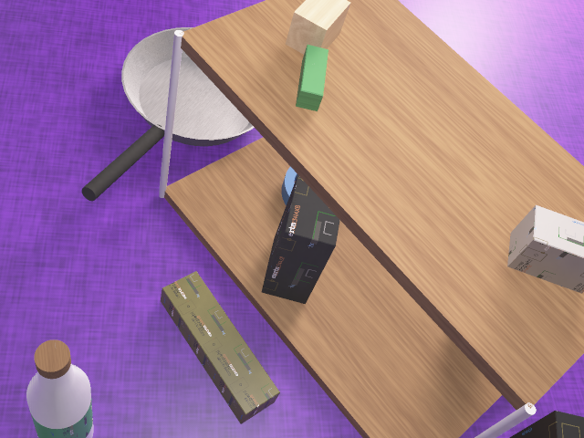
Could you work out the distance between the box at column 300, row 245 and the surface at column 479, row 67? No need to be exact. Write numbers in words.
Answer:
Six hundred eighty-eight millimetres
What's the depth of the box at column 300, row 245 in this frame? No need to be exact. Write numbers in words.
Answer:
Eight hundred eleven millimetres
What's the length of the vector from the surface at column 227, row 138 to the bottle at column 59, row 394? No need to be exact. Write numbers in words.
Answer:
Four hundred ninety-two millimetres
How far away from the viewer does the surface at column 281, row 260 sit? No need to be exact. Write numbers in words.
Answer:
Eight hundred forty-five millimetres
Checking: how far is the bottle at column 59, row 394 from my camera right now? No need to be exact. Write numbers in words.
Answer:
Six hundred thirty-five millimetres
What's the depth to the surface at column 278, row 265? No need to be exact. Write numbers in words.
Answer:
Eight hundred fifty-six millimetres
